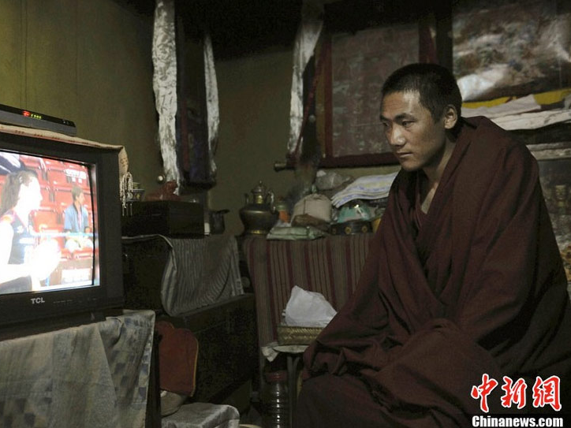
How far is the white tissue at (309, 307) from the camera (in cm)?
256.2
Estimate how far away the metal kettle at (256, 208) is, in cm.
325.4
